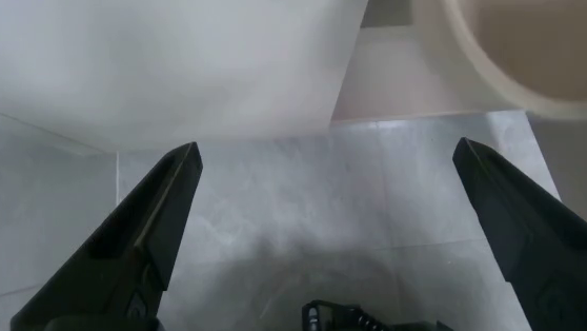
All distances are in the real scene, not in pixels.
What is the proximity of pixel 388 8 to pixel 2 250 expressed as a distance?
529mm

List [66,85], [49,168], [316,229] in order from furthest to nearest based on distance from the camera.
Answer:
[316,229], [49,168], [66,85]

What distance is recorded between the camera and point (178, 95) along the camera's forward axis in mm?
373

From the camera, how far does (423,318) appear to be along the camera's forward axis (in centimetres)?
65.5

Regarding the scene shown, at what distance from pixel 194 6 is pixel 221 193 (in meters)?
0.510

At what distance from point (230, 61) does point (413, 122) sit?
0.522 meters

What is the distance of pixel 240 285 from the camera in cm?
67.5

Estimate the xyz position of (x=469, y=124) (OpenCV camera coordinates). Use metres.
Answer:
(0.376, -0.087, 0.720)

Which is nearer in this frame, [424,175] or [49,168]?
[49,168]

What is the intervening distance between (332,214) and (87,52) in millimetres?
520

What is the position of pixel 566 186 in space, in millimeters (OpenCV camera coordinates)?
(460, 35, 560)

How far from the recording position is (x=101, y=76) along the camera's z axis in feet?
1.025

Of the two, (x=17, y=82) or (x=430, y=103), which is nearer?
(x=17, y=82)

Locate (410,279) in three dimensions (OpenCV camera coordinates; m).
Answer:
(0.231, 0.225, 0.667)

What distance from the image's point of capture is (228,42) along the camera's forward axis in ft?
0.888

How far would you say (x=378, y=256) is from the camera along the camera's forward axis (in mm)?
676

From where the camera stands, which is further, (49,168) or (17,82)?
(49,168)

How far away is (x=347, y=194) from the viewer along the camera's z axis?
27.48 inches

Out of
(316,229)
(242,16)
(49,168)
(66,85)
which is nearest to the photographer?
(242,16)

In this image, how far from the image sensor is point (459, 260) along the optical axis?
672 mm

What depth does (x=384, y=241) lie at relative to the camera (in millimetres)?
681

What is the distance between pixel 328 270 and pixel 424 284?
191 millimetres

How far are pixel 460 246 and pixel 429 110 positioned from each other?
0.943ft
